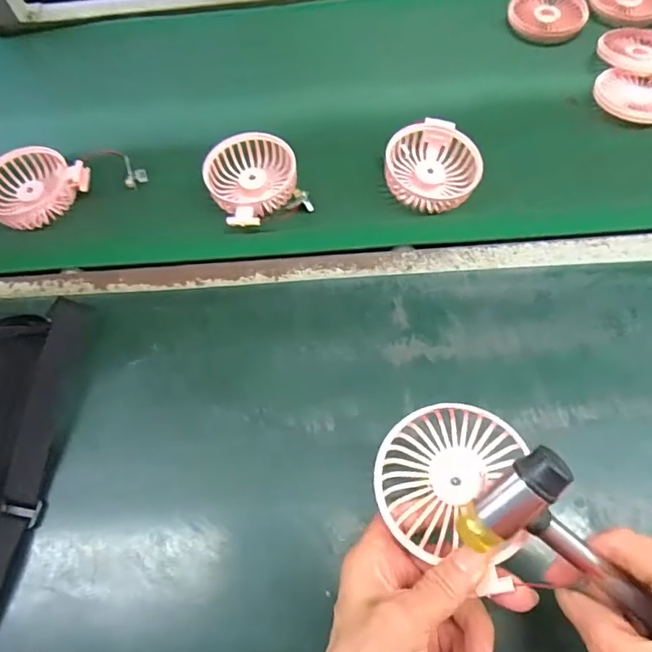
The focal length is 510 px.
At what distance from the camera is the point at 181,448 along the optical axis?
1.292ft

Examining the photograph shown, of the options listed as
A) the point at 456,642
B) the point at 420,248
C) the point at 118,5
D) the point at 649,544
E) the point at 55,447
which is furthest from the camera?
the point at 118,5

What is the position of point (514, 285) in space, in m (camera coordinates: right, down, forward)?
(0.162, -0.035, 0.435)

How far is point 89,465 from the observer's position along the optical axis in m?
0.392

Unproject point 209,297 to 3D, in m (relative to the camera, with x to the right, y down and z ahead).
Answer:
(-0.104, -0.026, 0.452)

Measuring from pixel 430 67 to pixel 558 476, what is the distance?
1.977ft

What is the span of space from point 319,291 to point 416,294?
0.085 metres

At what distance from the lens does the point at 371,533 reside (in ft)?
0.953

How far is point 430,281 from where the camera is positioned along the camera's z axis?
17.35 inches

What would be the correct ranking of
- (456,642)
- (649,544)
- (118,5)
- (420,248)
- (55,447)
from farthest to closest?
(118,5) > (420,248) > (55,447) > (456,642) > (649,544)

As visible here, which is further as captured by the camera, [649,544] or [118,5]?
[118,5]

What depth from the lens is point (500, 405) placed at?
38.9 centimetres

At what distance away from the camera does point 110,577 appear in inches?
14.04

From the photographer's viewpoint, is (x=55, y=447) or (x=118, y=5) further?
(x=118, y=5)

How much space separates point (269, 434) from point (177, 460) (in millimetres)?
73

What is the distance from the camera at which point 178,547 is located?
0.366m

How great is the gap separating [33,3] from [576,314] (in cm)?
77.3

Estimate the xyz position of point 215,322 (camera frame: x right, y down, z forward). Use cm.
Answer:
(-9.6, -0.3, 43.9)

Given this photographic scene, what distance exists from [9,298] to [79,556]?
241 mm

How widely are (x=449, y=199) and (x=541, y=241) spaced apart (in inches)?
3.60

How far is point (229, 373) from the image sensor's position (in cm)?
41.7

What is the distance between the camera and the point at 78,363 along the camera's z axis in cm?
40.9

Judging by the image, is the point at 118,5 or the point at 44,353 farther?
the point at 118,5
